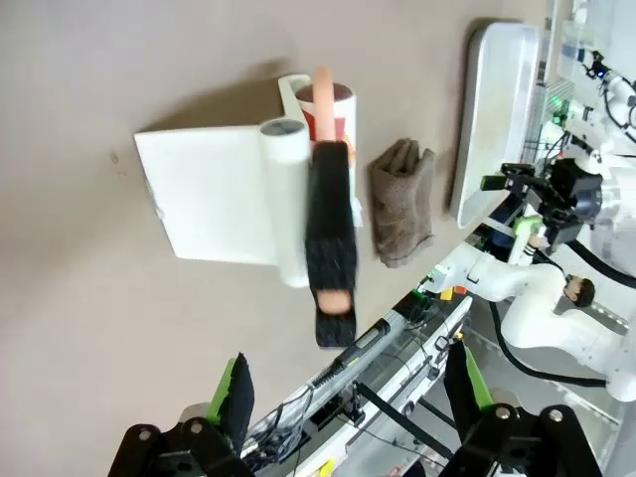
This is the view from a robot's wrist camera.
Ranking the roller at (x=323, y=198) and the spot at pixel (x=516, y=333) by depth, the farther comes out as the spot at pixel (x=516, y=333).
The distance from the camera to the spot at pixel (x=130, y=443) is 84 mm.
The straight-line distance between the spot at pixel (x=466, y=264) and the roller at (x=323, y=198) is 847 mm.
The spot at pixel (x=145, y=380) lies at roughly 296 mm from the camera.
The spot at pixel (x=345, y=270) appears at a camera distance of 143 mm.
